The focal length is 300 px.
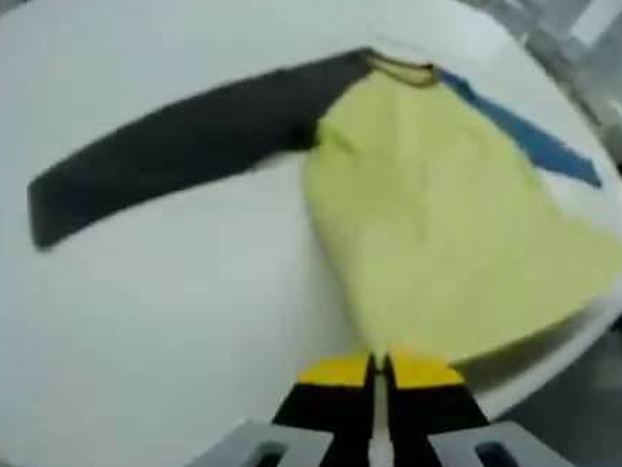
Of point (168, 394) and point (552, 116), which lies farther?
point (552, 116)

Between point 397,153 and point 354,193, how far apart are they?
7.5cm

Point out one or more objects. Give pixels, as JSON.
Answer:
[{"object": "yellow shirt", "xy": [450, 229]}]

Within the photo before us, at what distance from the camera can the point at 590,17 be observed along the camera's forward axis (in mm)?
1772

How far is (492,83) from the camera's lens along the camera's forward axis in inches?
18.66

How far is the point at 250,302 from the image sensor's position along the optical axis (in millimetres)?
209

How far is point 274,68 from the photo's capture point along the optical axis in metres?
0.337

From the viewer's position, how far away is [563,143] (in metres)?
0.443

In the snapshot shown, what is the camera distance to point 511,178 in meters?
0.318

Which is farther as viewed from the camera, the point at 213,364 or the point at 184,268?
the point at 184,268

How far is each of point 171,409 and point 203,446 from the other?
0.032 meters

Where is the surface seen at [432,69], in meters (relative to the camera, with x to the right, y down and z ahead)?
(0.185, -0.269, 0.407)

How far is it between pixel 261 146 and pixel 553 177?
0.454m

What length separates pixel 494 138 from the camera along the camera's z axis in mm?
354

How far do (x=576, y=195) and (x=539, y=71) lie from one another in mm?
628

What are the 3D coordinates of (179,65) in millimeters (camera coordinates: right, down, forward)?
(-177, -204, 311)

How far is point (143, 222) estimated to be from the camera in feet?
0.716

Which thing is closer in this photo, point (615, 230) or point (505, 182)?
point (505, 182)
